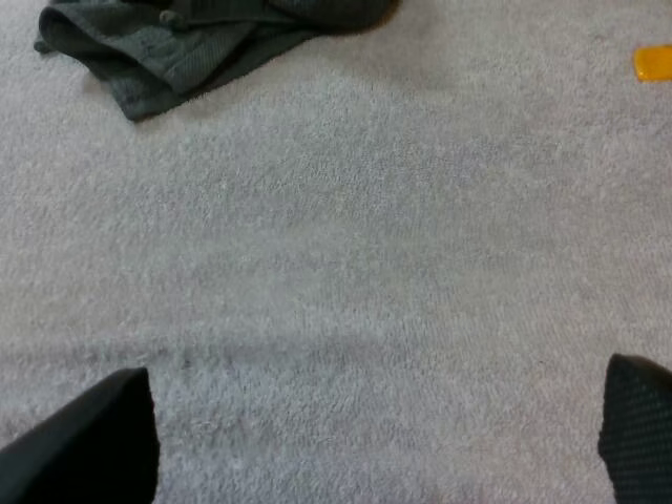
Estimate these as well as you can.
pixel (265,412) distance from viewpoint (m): 0.30
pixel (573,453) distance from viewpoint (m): 0.26
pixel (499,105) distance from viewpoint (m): 0.35
